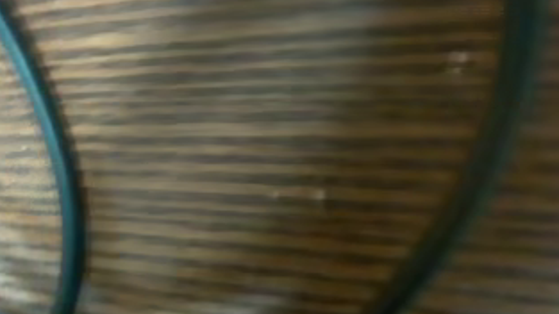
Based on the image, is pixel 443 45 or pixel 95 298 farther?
pixel 95 298

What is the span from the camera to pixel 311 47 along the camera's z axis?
0.261ft

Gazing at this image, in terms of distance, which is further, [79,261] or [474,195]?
[79,261]

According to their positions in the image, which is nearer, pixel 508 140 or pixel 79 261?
pixel 508 140

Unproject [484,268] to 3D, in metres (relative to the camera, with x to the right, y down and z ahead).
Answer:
(0.027, 0.015, 0.083)

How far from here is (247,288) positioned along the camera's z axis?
9.3 centimetres

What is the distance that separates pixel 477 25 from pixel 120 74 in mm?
49

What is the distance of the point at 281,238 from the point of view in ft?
0.293

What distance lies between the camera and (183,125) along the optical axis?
8.8 cm

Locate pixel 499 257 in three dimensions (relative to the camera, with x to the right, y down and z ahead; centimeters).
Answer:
(2.8, 1.3, 8.2)

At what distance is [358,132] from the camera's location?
0.081 meters

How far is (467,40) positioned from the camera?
0.075 m

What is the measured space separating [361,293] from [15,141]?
0.209 feet

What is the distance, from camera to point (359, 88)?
0.261 ft

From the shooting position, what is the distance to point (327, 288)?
9.0cm

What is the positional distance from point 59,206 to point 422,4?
6.6 cm

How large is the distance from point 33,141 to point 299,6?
0.051 metres

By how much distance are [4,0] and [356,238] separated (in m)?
0.067

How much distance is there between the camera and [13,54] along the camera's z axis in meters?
0.091

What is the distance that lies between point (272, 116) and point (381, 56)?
17 millimetres

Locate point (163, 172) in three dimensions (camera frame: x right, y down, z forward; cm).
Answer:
(-1.9, 0.2, 9.1)
